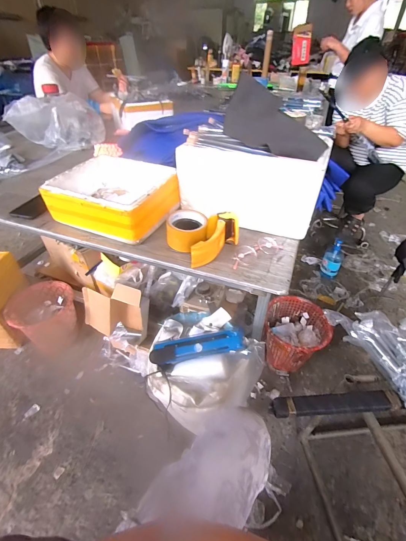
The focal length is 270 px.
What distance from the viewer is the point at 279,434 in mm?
1020

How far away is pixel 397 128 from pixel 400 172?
26.7 centimetres

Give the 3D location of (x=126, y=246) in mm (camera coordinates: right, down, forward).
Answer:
(-178, -57, 628)

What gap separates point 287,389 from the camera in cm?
117.9

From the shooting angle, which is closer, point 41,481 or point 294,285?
point 41,481

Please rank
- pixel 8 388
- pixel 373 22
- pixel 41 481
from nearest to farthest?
pixel 41 481 → pixel 8 388 → pixel 373 22

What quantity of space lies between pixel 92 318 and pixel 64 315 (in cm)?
14.7

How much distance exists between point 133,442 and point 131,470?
0.09 meters

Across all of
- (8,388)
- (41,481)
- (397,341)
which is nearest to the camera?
(397,341)

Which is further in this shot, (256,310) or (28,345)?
(28,345)

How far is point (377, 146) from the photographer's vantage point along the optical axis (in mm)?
1471

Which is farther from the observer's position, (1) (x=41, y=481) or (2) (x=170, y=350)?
(1) (x=41, y=481)

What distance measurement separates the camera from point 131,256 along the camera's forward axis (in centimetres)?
61.9

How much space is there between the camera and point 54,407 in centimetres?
112.0

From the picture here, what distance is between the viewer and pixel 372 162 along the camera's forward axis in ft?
4.96

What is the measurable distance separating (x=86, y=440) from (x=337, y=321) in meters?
1.02

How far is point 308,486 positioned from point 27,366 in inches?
49.41

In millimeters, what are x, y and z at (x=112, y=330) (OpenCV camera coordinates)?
(-417, 278, 1232)

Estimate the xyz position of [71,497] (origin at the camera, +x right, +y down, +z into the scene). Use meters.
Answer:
(-0.442, 0.763, 0.892)

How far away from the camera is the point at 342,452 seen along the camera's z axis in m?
0.99

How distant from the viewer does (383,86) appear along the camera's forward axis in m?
1.35

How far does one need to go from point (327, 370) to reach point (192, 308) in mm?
682

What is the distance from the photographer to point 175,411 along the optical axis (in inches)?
31.06
